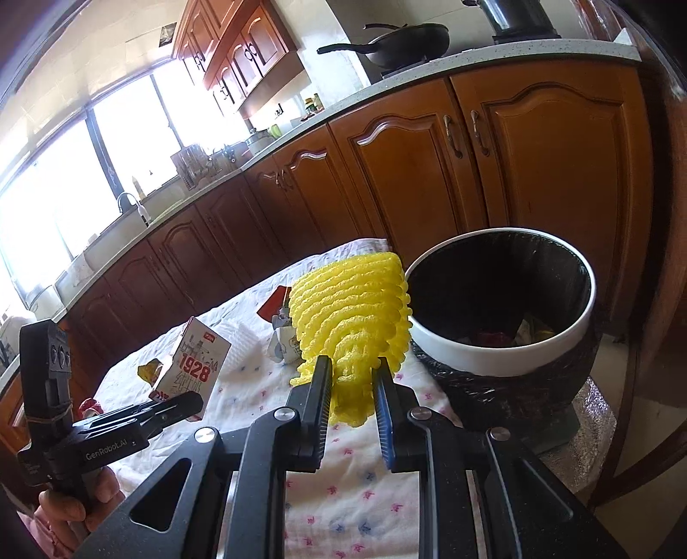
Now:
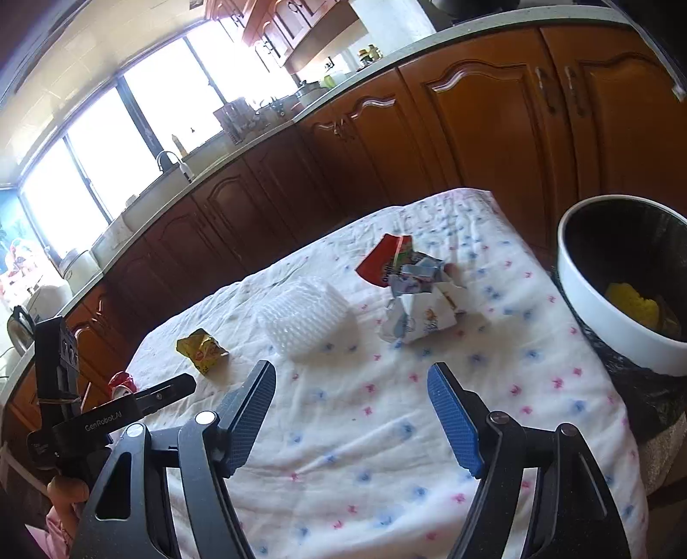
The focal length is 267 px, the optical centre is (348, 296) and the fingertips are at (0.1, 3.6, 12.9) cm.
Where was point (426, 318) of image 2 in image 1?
[293, 344]
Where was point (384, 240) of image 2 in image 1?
[277, 290]
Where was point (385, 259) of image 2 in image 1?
[277, 305]
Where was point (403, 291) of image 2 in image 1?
[280, 326]
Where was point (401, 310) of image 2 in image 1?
[276, 339]
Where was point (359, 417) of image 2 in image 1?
[255, 412]
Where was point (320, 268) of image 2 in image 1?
[245, 311]
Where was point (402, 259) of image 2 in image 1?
[285, 304]
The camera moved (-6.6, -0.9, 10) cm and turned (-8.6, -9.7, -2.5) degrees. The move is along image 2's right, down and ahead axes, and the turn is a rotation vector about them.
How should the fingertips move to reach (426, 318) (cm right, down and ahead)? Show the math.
In image 1: (293, 344)
Lens distortion: small
Corrected for the turn = (293, 344) rotated by (8.6, 9.7, 2.5) degrees = (338, 301)
Disparity in x = 338 - 426 = -88 px
Pixels from centre = 338 - 348 = -10 px
Depth = (focal length * move right - pixels from centre * move ahead) / disparity = (267 * (-6.6) - (-10) * 10) / (-88) = (-1762.2 - (-100)) / (-88) = -1662.2 / (-88) = 18.9 cm
Right of the camera: about 5.7 cm
Down from the camera: about 1.7 cm
Offset = (right, down, depth) - fingertips = (5.7, 1.7, 18.9) - (0.1, 3.6, 12.9) = (5.6, -1.9, 6.0) cm
Would closing now pinch that exact spot? no
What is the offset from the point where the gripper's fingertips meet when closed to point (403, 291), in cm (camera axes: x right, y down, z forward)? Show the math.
In image 1: (280, 326)
Lens distortion: small
Corrected for the turn = (280, 326) rotated by (8.6, 9.7, 2.5) degrees = (327, 284)
Disparity in x = 327 - 403 = -76 px
Pixels from centre = 327 - 348 = -21 px
Depth = (focal length * move right - pixels from centre * move ahead) / disparity = (267 * (-6.6) - (-21) * 10) / (-76) = (-1762.2 - (-210)) / (-76) = -1552.2 / (-76) = 20.4 cm
Right of the camera = (x - centre x) * depth / focal length = (403 - 348) * 20.4 / 267 = 4.2 cm
Down from the camera = (y - centre y) * depth / focal length = (291 - 296) * 20.4 / 267 = -0.4 cm
Offset = (right, down, depth) - fingertips = (4.2, -0.4, 20.4) - (0.1, 3.6, 12.9) = (4.1, -4.0, 7.5) cm
Would closing now pinch that exact spot? no
